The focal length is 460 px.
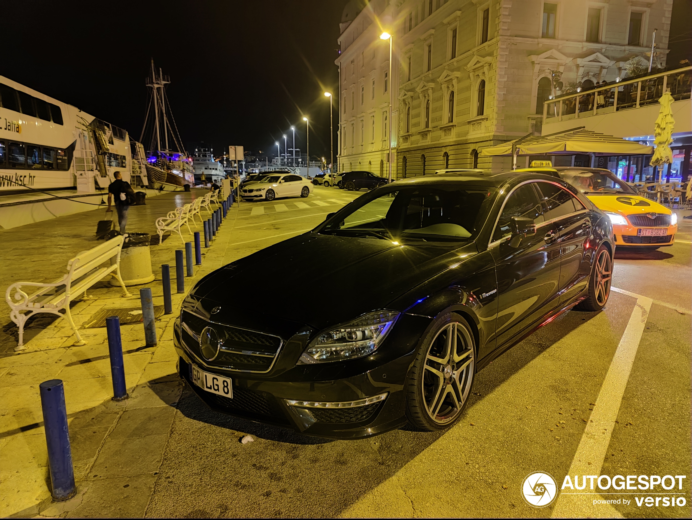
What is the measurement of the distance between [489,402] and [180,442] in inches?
86.8

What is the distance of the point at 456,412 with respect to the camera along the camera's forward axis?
123 inches

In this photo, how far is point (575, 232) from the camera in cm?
468

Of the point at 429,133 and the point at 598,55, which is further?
the point at 429,133

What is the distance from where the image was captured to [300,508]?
2396 millimetres

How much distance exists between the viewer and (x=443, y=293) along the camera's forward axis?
2.95m

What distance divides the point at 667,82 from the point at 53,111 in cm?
2642

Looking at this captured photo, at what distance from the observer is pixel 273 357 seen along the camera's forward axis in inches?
104

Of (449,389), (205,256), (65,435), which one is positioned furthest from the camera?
(205,256)

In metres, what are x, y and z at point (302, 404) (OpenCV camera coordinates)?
(-0.25, 0.81, 2.56)

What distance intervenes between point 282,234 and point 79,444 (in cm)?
1062

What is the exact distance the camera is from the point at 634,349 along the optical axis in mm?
4398

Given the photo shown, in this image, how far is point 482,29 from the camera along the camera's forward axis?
1233 inches

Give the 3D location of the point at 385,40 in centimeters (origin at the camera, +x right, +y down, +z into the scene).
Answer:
(420, -2324, 4878)

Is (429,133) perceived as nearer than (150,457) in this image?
No

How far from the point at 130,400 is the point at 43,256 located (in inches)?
324

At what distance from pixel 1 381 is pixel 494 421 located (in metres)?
4.05

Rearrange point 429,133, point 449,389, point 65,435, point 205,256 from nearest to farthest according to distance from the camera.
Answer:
point 65,435 < point 449,389 < point 205,256 < point 429,133

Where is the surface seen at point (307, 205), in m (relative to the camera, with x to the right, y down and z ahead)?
(-1.91, -2.75, 23.17)

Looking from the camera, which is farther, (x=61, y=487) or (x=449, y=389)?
(x=449, y=389)

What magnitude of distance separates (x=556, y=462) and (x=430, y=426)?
753 millimetres

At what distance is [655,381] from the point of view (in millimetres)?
3723

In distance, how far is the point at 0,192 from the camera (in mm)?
15148
